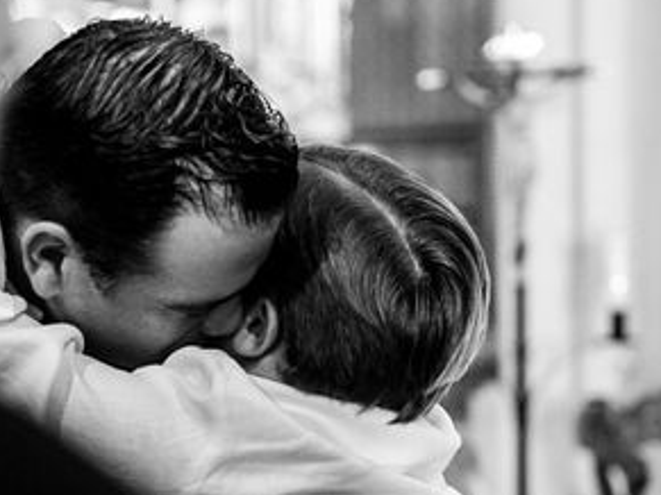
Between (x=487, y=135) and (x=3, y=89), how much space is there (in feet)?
26.5

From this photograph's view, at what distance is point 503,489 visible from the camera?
788cm

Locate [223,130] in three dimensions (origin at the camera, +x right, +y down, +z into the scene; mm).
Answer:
(-72, -79, 1193)

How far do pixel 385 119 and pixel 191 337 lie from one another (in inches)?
329

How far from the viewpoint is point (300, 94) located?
8068mm

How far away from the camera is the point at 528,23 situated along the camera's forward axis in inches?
314

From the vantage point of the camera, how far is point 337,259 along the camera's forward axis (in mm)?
1350

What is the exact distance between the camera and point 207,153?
1188 millimetres

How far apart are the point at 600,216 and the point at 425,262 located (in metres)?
6.34

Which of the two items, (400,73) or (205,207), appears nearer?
(205,207)

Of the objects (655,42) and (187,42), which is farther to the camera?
(655,42)

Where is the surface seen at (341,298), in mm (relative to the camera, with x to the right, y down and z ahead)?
(8, 39, 1345)

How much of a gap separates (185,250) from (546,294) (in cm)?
675

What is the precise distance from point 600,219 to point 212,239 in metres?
6.54

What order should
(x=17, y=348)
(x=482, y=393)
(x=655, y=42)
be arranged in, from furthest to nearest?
(x=482, y=393), (x=655, y=42), (x=17, y=348)

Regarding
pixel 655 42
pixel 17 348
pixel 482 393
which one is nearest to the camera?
pixel 17 348

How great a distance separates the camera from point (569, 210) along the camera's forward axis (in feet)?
25.6

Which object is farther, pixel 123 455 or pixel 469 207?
pixel 469 207

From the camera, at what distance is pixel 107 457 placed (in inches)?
48.1

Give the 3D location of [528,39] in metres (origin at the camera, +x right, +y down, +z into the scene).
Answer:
(0.63, -0.66, 5.75)

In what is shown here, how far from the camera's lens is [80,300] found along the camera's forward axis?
1.24m

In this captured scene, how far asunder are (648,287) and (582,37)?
5.20 ft

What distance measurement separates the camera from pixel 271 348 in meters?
1.37
